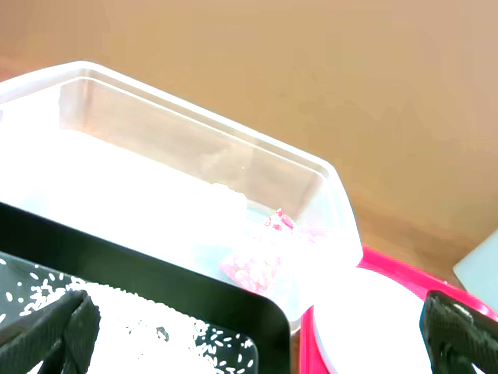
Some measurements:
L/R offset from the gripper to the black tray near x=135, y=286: left 4.0 in
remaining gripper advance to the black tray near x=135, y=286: 5.4 in
